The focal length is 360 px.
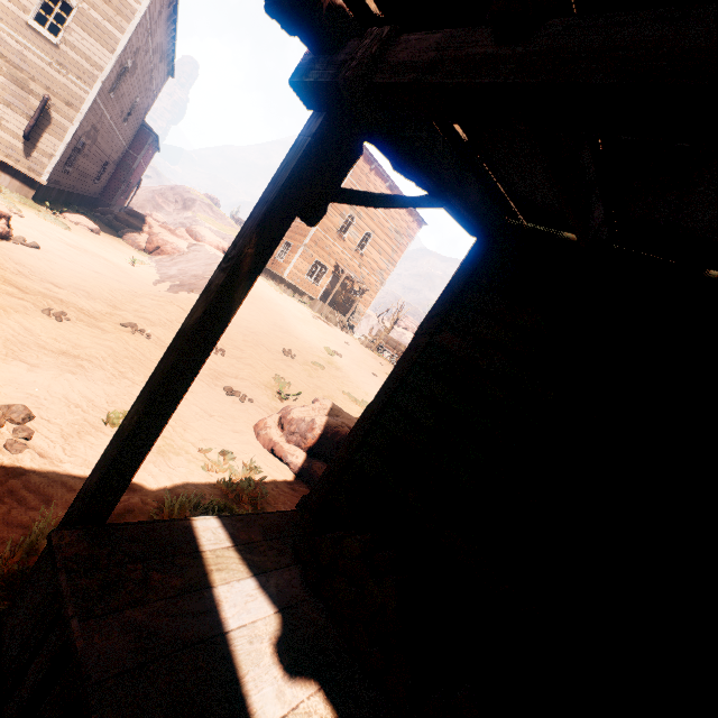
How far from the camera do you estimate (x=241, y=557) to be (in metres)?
2.33

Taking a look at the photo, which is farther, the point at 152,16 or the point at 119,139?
the point at 119,139

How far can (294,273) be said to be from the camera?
24891 millimetres

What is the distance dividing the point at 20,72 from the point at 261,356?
14268 mm

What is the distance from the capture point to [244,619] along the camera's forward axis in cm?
192

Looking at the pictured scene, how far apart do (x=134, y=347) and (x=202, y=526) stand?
6235mm

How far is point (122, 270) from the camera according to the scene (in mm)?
12891

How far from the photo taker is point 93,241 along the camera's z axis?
14734mm

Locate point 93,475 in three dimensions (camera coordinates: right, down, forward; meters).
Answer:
(-1.44, 0.63, 1.94)

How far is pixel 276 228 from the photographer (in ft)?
6.18

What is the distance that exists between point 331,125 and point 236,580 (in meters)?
2.59

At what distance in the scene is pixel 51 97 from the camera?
544 inches

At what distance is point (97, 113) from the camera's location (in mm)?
15852

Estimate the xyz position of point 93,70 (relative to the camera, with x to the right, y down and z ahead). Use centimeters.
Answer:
(-1042, -1135, 1410)

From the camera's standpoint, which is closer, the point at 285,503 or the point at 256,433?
the point at 285,503

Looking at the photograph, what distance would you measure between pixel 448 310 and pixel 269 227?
1833mm

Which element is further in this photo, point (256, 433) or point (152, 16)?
point (152, 16)

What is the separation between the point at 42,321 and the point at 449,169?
22.6ft

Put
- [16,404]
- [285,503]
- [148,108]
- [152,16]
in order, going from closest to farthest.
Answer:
1. [16,404]
2. [285,503]
3. [152,16]
4. [148,108]

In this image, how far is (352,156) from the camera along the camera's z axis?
198 cm

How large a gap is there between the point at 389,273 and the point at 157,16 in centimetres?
1969

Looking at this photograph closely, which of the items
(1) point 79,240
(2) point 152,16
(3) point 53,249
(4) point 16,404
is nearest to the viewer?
(4) point 16,404

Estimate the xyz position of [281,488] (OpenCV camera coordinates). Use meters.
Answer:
(-1.22, 2.03, 5.62)
